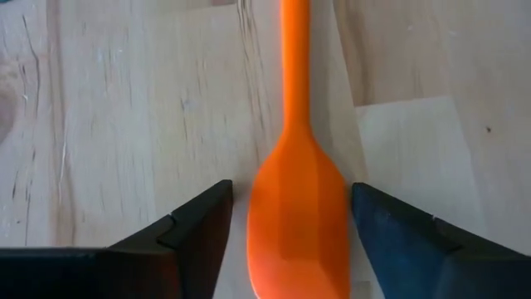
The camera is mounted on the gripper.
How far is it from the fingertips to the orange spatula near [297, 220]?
Around 0.5in, I'd say.
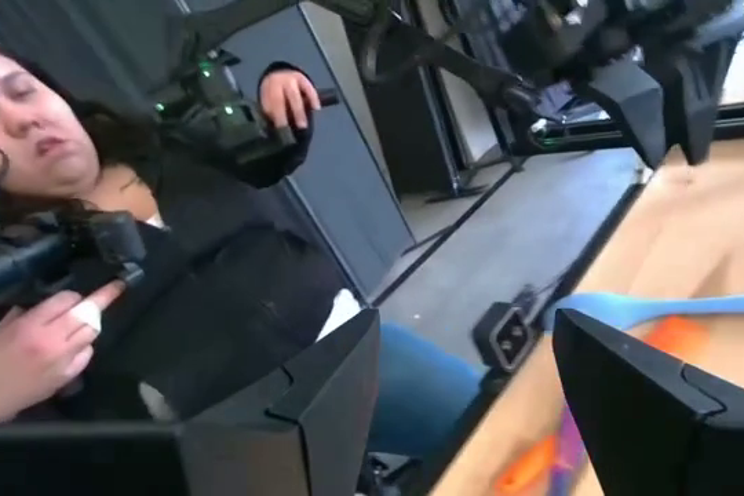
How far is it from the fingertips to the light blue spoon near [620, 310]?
Around 13.8in, I'd say.
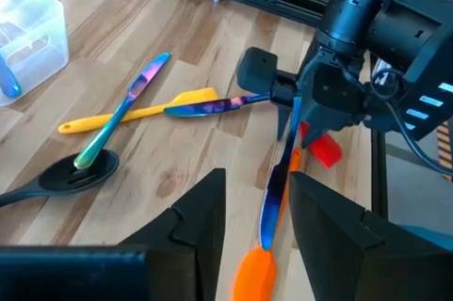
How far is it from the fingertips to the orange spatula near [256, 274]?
Around 9.3in, I'd say.
